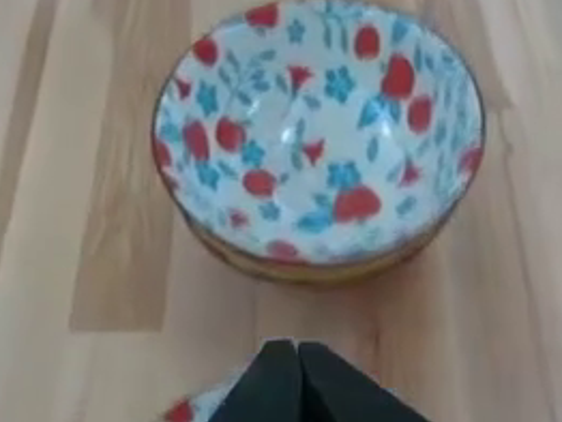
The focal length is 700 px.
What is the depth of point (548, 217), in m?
0.318
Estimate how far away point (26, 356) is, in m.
0.329
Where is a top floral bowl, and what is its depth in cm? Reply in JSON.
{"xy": [318, 121], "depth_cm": 30.4}
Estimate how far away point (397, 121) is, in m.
0.289
